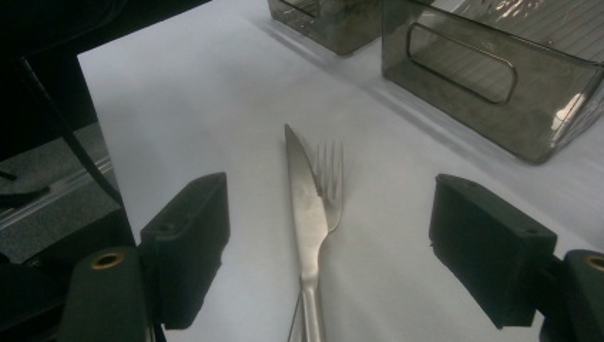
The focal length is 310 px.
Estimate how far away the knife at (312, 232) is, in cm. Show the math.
Real size ≈ 1.9 cm
Edges: (294, 234), (327, 231)
Size in pixels = sqrt((327 - 294)^2 + (234 - 231)^2) = 33 px
Depth = focal length * real size / size in pixels = 310 * 1.9 / 33 = 17.8 cm
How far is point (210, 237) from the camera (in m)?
0.08
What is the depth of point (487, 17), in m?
0.31
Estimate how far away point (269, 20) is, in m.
0.39
